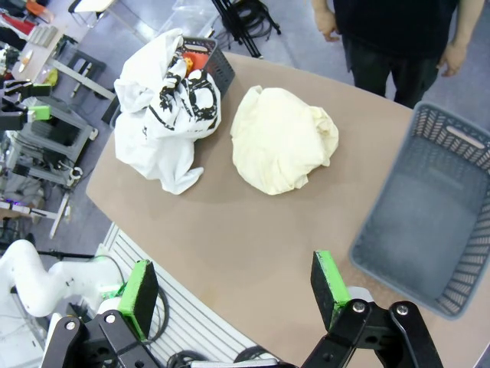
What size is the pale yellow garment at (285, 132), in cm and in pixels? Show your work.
True size ~ 20.5 cm
Edge pixels: (257, 188), (301, 101)
Size in the image = sqrt((301 - 257)**2 + (188 - 101)**2) = 97 px
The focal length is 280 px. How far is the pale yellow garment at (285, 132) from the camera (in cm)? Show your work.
Depth = focal length * true size / size in the image = 280 * 20.5 / 97 = 59.2 cm
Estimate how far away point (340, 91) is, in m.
0.580
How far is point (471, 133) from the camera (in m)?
0.359
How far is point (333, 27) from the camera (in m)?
0.691
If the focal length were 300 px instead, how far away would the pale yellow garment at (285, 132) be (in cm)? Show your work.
Depth = focal length * true size / size in the image = 300 * 20.5 / 97 = 63.4 cm
